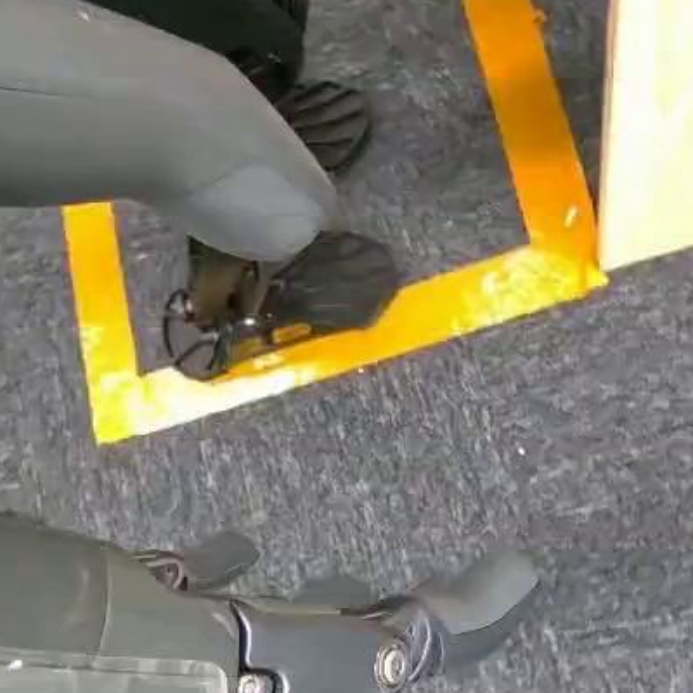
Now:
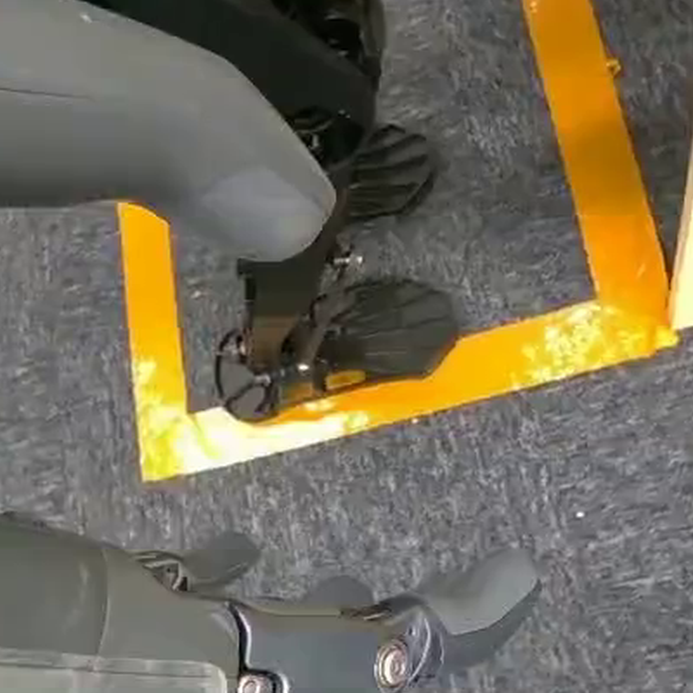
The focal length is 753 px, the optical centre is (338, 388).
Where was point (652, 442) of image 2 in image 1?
[586, 378]
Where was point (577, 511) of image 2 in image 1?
[519, 448]
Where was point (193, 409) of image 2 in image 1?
[143, 370]
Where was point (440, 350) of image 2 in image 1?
[383, 301]
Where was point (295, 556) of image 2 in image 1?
[251, 508]
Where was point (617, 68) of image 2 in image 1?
[543, 19]
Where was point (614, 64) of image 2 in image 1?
[539, 15]
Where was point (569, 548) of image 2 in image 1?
[512, 483]
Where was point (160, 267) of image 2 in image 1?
[103, 231]
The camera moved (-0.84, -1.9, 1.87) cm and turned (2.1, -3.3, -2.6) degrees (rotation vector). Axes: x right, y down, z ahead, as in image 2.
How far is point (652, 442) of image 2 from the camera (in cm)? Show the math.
Match in image 1: (586, 378)
Lens distortion: small
Corrected for the turn = (586, 378) rotated by (-2.1, 3.3, 2.6) degrees = (635, 418)
Shift in y = 418 - 442 = -24 px
Pixels from centre = 418 - 388 = 30 px
Depth = (focal length · move down - pixels from centre · move ahead) / shift = (753 · (-1.9) - 30 · 1.87) / (-24) = (-1430.7 - 56.1) / (-24) = -1486.8 / (-24) = 61.9 cm
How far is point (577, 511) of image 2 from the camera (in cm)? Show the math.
Match in image 1: (519, 448)
Lens distortion: small
Corrected for the turn = (519, 448) rotated by (-2.1, 3.3, 2.6) degrees = (563, 486)
Shift in y = 486 - 511 = -25 px
Pixels from centre = 486 - 388 = 98 px
Depth = (focal length · move down - pixels from centre · move ahead) / shift = (753 · (-1.9) - 98 · 1.87) / (-25) = (-1430.7 - 183.26) / (-25) = -1613.96 / (-25) = 64.6 cm
